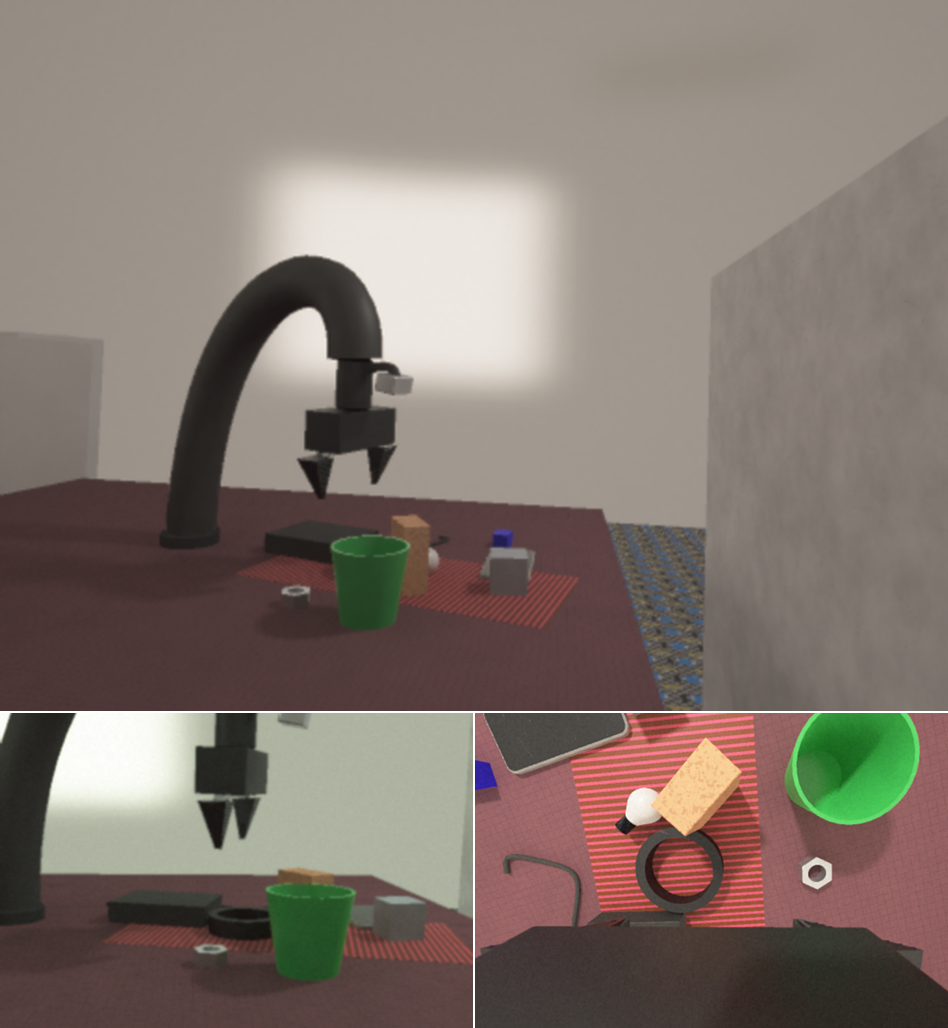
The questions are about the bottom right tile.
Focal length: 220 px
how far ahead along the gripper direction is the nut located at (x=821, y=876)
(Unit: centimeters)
10.9 centimeters.
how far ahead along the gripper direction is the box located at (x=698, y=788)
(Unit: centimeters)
2.9 centimeters.
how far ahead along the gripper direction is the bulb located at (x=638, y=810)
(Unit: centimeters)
8.5 centimeters.
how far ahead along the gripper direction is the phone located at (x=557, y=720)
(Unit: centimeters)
11.2 centimeters.
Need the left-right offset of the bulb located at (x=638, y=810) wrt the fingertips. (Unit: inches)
Left 3.1 inches.
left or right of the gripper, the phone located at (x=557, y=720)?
Left.
